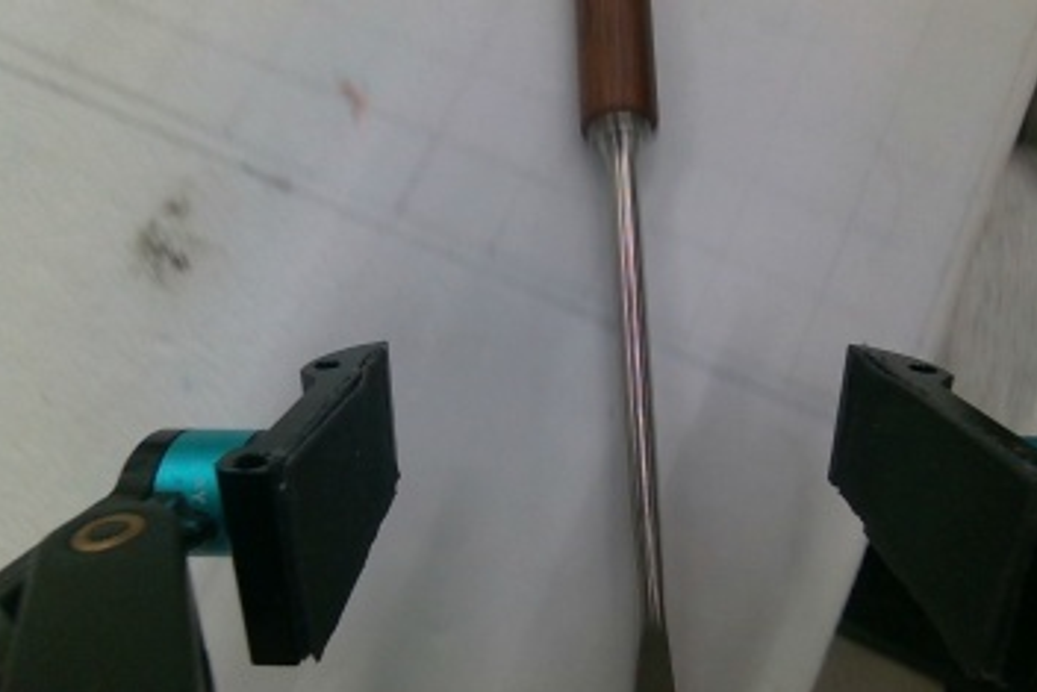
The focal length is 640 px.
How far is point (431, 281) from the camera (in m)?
0.145
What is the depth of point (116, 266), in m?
0.148
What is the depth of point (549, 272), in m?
0.144
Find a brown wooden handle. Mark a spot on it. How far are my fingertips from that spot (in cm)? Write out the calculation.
Where the fingertips would meet: at (605, 395), depth ≈ 11.4 cm
Brown wooden handle: at (605, 92), depth ≈ 13.8 cm
Ahead = object depth − fingertip depth = 13.8 − 11.4 = 2.4 cm
Right of the fingertips ≈ 0.2 cm
Down from the fingertips ≈ -6.4 cm
Straight-line distance = √(ahead² + right² + down²) = √(2.4² + 0.2² + (-6.4)²) = 6.8 cm
